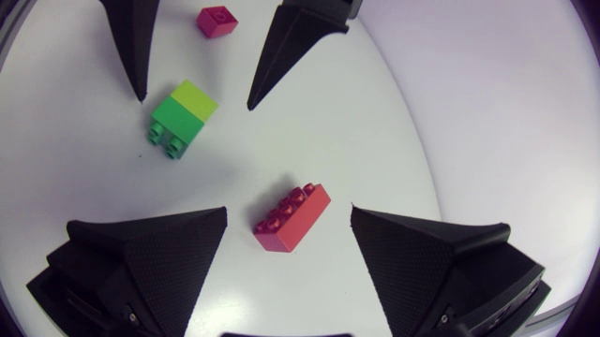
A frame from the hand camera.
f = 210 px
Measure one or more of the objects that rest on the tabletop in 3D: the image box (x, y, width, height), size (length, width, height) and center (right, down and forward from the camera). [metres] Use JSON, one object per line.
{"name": "green toy brick", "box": [147, 96, 57, 63], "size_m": [0.032, 0.025, 0.031], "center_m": [-0.085, -0.022, 0.120]}
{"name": "red toy brick", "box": [254, 183, 77, 69], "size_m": [0.062, 0.028, 0.031], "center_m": [-0.010, 0.038, 0.169]}

